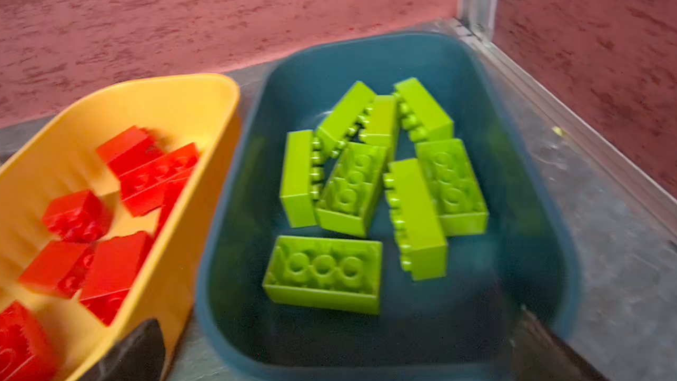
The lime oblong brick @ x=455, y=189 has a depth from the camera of 8.9 in.
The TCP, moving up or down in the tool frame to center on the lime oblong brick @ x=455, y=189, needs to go 1.7 in down.
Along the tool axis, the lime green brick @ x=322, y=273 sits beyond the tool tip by 3.6 in.
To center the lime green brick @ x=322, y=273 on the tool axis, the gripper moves 0.1 in left and 2.9 in down.
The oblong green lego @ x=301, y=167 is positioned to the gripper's left.
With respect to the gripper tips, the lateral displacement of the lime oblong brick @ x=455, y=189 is 3.2 in right.
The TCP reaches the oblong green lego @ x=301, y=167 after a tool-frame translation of 0.7 in left, 1.7 in down and 6.1 in forward.
